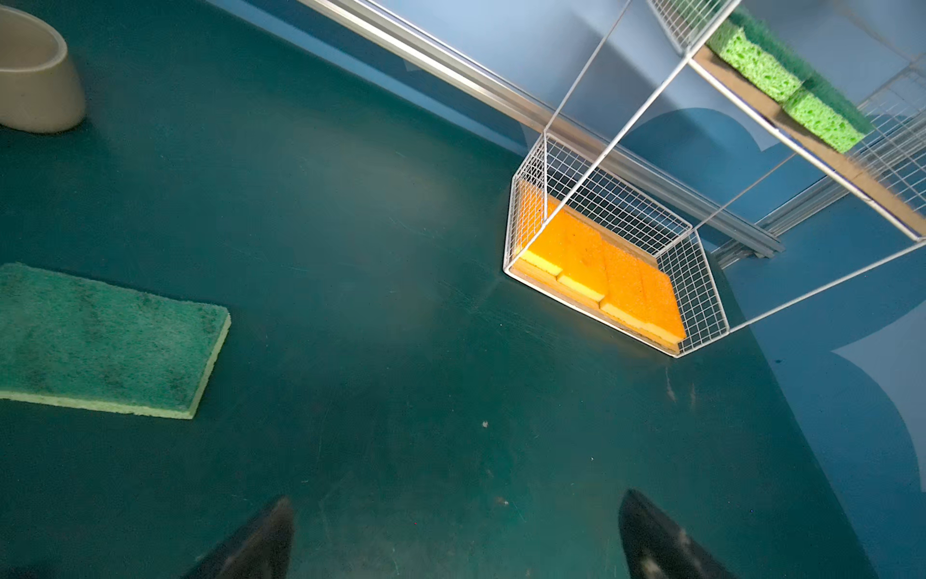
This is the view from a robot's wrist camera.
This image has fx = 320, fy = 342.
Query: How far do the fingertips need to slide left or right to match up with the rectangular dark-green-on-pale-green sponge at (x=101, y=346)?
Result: The lateral shift required before the jaws line up with the rectangular dark-green-on-pale-green sponge at (x=101, y=346) is 21.1 centimeters left.
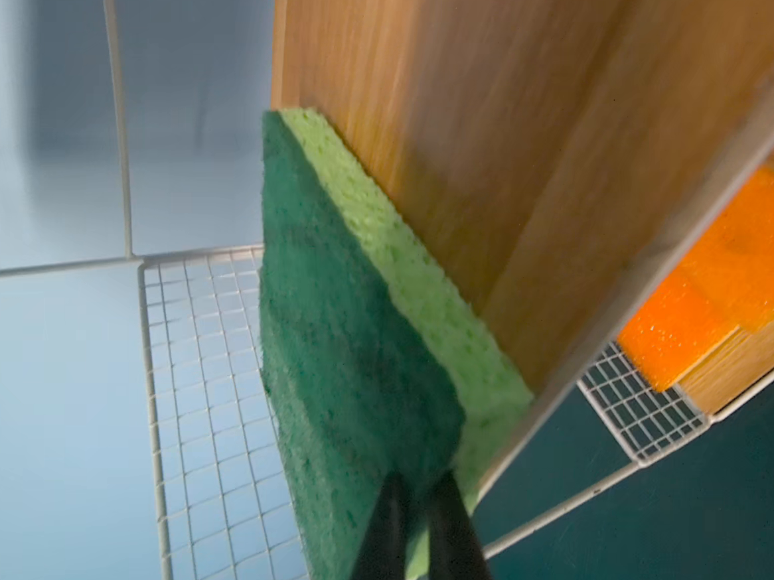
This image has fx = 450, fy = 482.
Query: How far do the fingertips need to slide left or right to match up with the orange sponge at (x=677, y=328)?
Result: The lateral shift required before the jaws line up with the orange sponge at (x=677, y=328) is 16.8 centimeters right.
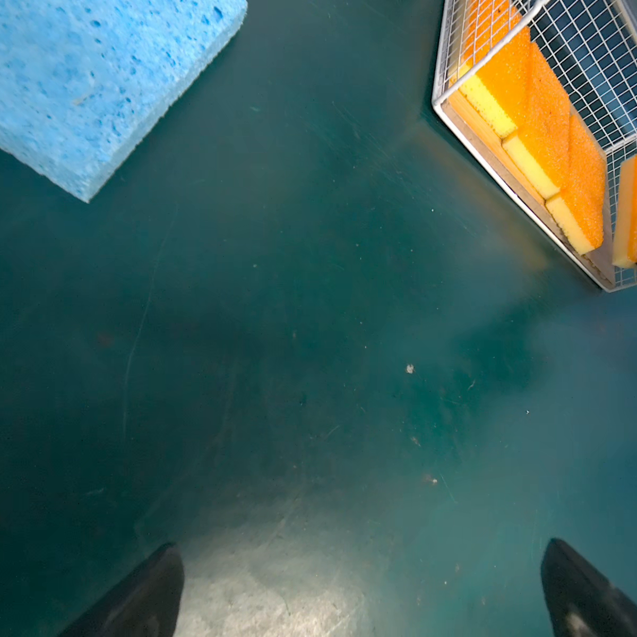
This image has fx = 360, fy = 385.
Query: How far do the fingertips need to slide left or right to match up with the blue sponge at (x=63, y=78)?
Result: The lateral shift required before the jaws line up with the blue sponge at (x=63, y=78) is 10.0 centimeters left.
